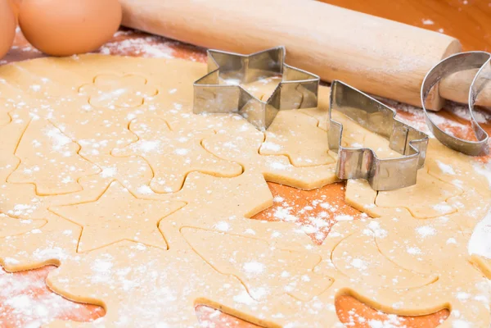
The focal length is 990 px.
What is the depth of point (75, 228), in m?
0.40
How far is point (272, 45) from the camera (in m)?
0.53
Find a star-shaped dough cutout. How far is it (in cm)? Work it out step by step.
Pixel: (119, 219)
Edges: (51, 211), (184, 204)
Size in pixels = √((184 − 51)² + (211 − 204)²) = 133 px
Real size ≈ 5.4 cm
Depth = focal length × real size ÷ size in pixels = 990 × 5.4 ÷ 133 = 40.2 cm
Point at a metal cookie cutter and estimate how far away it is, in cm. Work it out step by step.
Pixel: (247, 73)
Edges: (195, 84), (317, 86)
Size in pixels = √((317 − 195)² + (86 − 84)²) = 122 px
Real size ≈ 6.0 cm
Depth = focal length × real size ÷ size in pixels = 990 × 6.0 ÷ 122 = 48.7 cm
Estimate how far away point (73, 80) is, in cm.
50.7
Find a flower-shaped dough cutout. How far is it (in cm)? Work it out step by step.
Pixel: (118, 91)
Edges: (78, 92), (157, 90)
Size in pixels = √((157 − 78)² + (92 − 90)²) = 79 px
Real size ≈ 3.9 cm
Depth = focal length × real size ÷ size in pixels = 990 × 3.9 ÷ 79 = 48.9 cm
